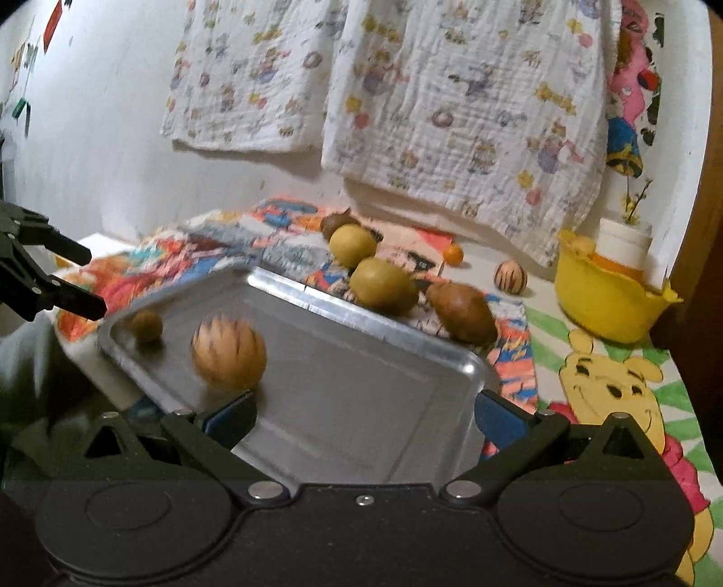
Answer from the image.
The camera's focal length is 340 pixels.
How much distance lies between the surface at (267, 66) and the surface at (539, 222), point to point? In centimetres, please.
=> Roughly 60.3 centimetres in a straight line.
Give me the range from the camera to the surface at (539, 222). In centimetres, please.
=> Close to 47.9 centimetres.
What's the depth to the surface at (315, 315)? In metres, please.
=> I'd say 0.327 metres.
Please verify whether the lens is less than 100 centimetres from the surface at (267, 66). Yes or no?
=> Yes
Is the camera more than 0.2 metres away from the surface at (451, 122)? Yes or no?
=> Yes
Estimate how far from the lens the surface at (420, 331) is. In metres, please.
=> Approximately 0.308 metres.
